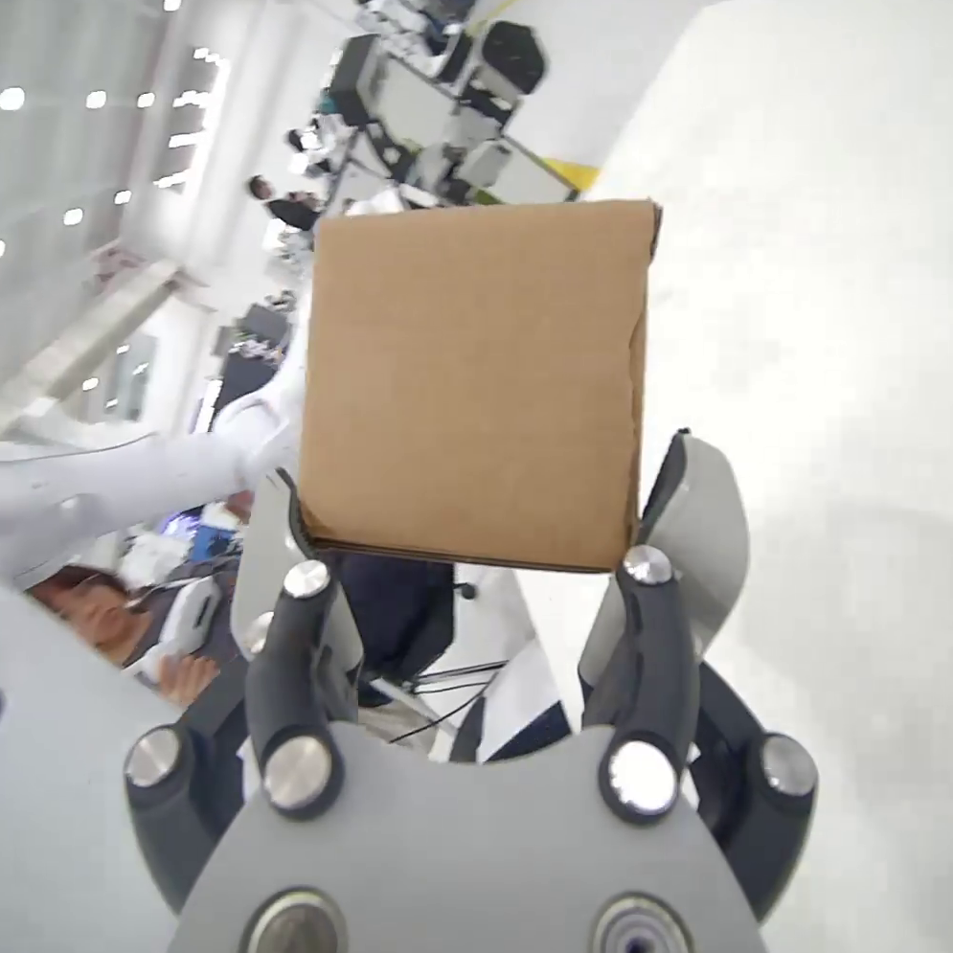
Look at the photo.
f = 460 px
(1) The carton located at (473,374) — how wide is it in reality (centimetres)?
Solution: It measures about 7.7 centimetres.
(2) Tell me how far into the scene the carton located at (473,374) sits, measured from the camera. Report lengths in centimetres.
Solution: 10.1 centimetres or so.
